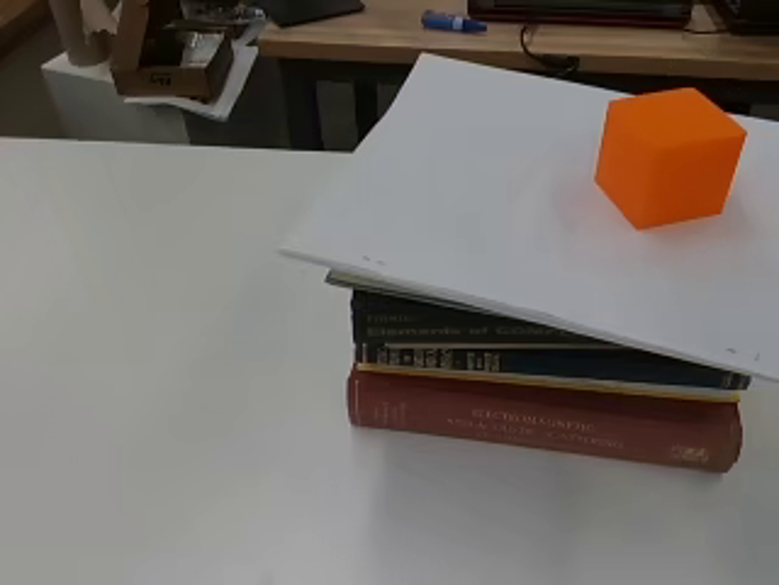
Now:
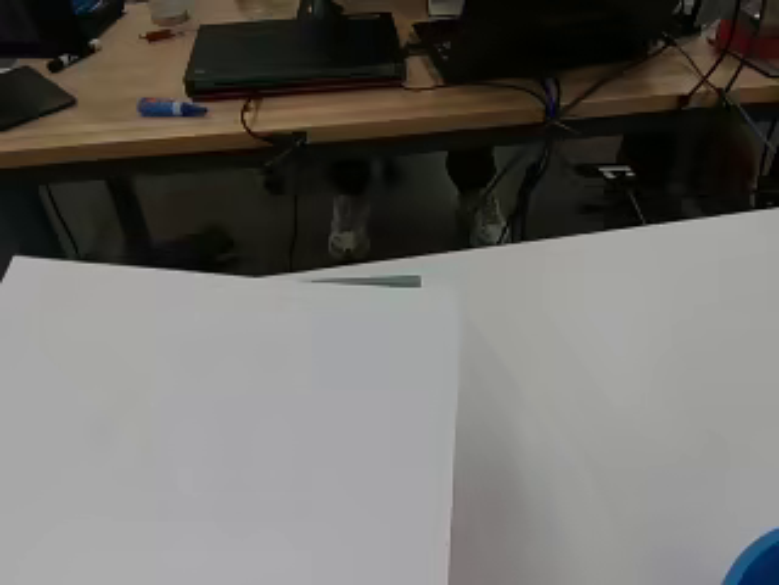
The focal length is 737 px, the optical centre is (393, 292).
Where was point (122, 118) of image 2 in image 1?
[406, 27]
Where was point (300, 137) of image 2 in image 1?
[573, 64]
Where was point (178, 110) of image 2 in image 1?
[459, 25]
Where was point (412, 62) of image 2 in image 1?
[696, 9]
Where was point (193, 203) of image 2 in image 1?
hidden
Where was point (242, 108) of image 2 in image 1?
[521, 29]
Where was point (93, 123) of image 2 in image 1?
[379, 28]
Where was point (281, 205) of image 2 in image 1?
hidden
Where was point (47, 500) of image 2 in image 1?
[451, 225]
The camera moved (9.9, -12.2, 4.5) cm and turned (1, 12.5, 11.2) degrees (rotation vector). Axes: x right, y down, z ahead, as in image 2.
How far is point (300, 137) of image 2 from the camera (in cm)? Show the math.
Match in image 1: (573, 64)
Lens distortion: small
With the camera's turn undone = (573, 64) rotated by (-1, -12.5, -11.2) degrees = (365, 69)
Parallax in y = 69 - 137 = -68 px
Pixels from centre = 69 - 292 = -223 px
Depth = (focal length · move down - pixels from centre · move ahead) / parallax = (737 · (-12.2) - (-223) · 4.5) / (-68) = (-8991.4 - (-1003.5)) / (-68) = -7987.9 / (-68) = 117.5 cm
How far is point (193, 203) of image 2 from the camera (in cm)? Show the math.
Match in image 1: hidden, so can't triangulate
Estimated depth ≈ 216.9 cm
